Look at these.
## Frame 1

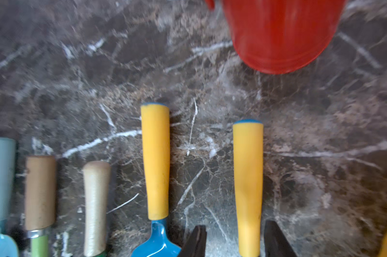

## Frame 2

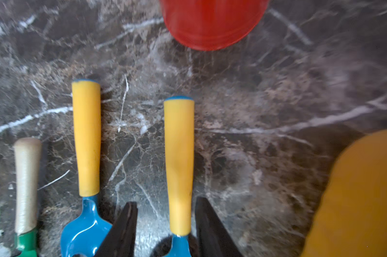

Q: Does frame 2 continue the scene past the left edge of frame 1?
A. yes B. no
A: B
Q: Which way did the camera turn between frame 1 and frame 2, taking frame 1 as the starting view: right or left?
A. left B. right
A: B
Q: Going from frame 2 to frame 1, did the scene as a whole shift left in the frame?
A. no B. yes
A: A
